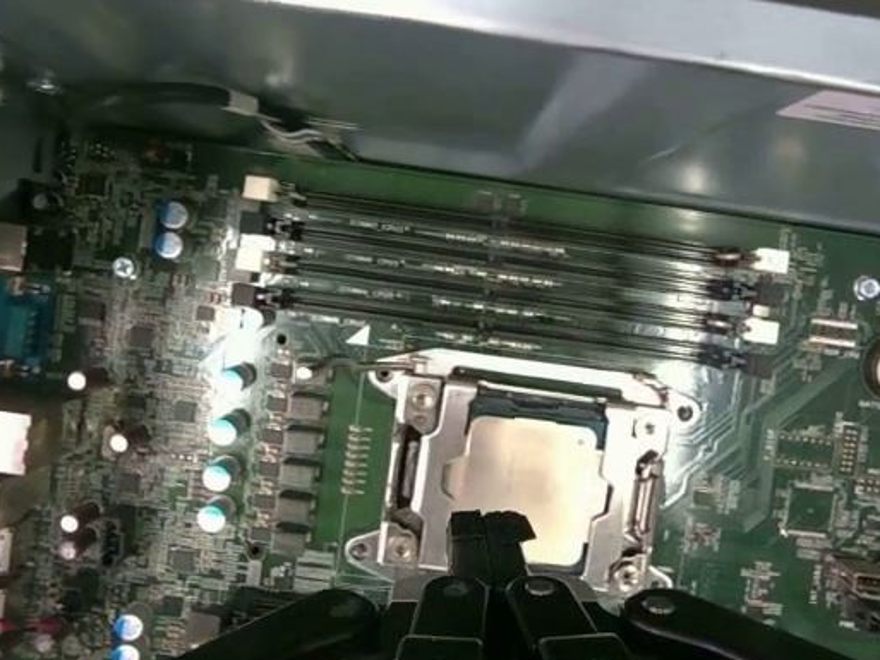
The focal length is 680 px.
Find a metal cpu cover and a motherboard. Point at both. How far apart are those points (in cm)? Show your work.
Metal cpu cover: at (589, 496), depth ≈ 20.4 cm
Motherboard: at (295, 359), depth ≈ 20.8 cm
Gap in the image plane ≈ 9.8 cm
Depth gap = 20.8 − 20.4 = 0.4 cm
Straight-line distance = √(gap in the image plane² + depth gap²) = √(9.8² + 0.4²) = 9.8 cm
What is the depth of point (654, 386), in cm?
20.9
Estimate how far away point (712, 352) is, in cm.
20.9
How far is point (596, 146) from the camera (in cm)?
15.2
